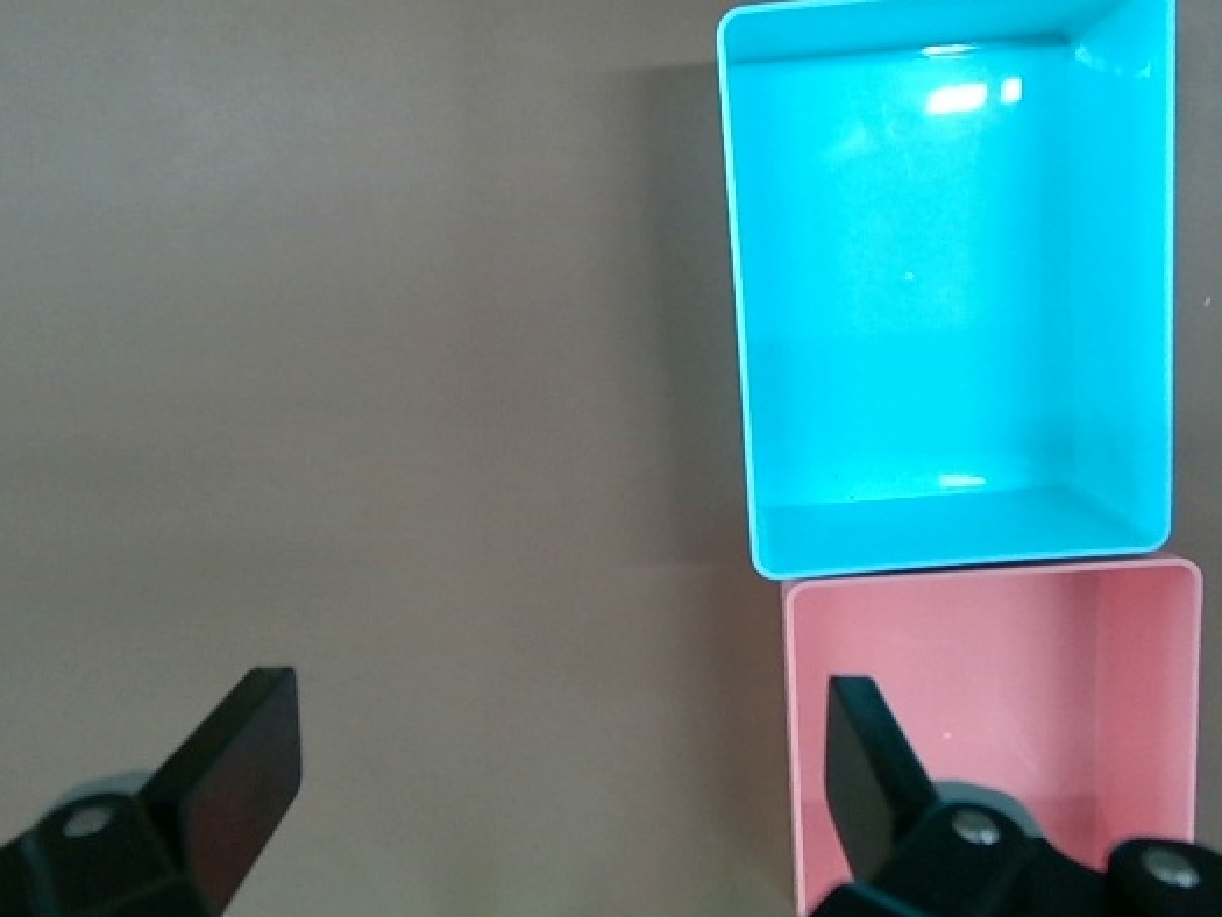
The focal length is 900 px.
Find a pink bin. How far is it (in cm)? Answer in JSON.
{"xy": [1039, 683], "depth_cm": 63.2}
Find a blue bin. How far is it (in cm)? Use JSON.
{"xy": [953, 152], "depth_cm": 58.1}
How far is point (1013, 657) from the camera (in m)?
0.630
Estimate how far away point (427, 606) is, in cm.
63.8
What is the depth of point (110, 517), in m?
0.636
